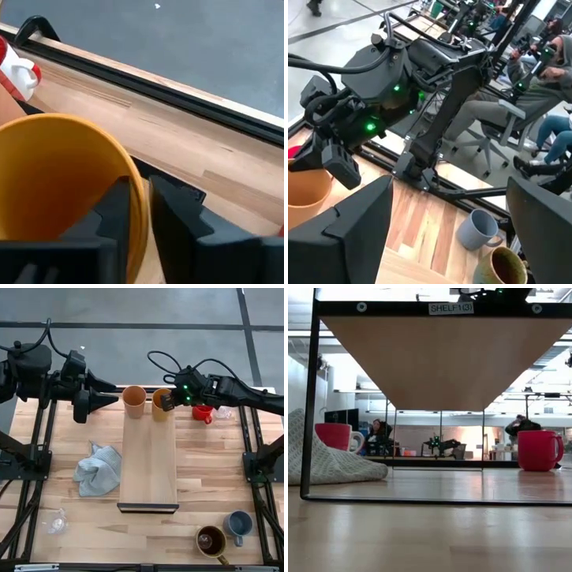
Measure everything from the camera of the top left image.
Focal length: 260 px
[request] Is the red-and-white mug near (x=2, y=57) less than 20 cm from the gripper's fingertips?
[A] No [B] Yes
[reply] A
